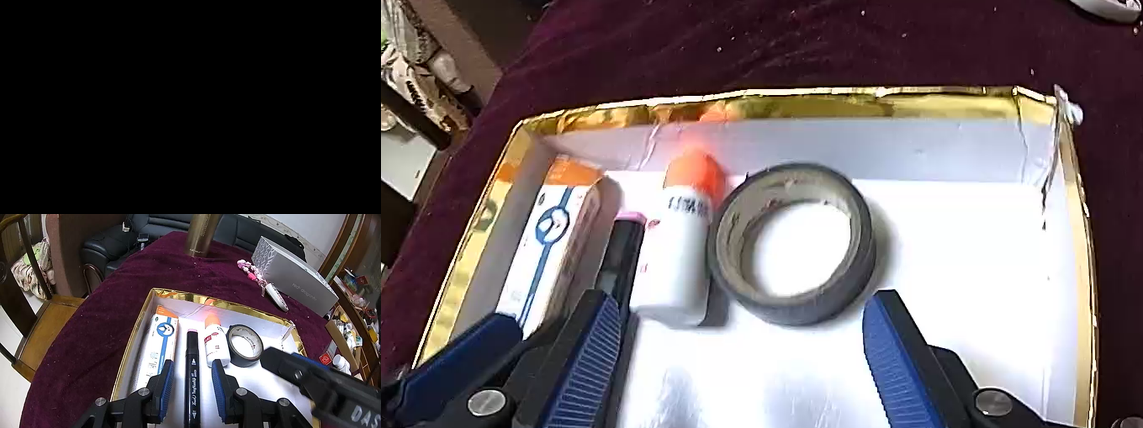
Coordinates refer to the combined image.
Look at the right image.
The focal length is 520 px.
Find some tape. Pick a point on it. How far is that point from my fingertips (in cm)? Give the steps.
Where the fingertips would meet: at (741, 315), depth: about 12.9 cm
Tape: at (805, 306), depth: about 16.3 cm
Ahead = object depth - fingertip depth = 16.3 - 12.9 = 3.4 cm
Right of the fingertips: about 2.1 cm
Down from the fingertips: about 0.7 cm
Straight-line distance = sqrt(ahead^2 + right^2 + down^2) = sqrt(3.4^2 + 2.1^2 + 0.7^2) = 4.1 cm
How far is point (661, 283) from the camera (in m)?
0.17
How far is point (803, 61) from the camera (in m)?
0.24
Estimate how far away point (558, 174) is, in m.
0.23
